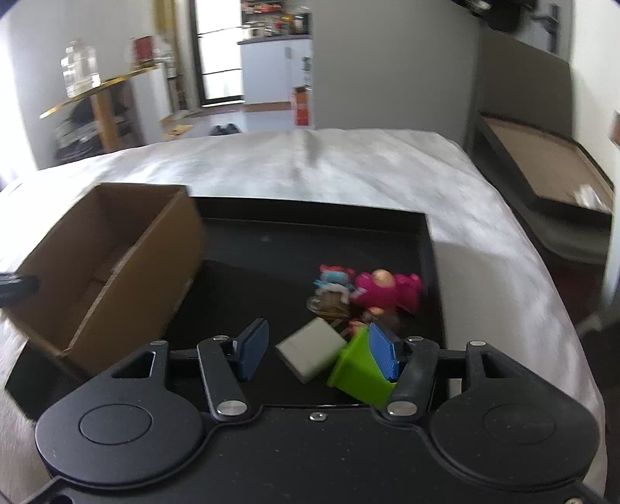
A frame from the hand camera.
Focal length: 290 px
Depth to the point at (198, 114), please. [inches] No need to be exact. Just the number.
99
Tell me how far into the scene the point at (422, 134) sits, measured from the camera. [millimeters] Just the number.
566
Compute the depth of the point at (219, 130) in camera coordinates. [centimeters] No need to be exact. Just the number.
181
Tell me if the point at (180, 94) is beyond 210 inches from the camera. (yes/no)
no
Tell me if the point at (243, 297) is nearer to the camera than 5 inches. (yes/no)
no
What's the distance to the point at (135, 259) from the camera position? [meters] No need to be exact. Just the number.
0.17
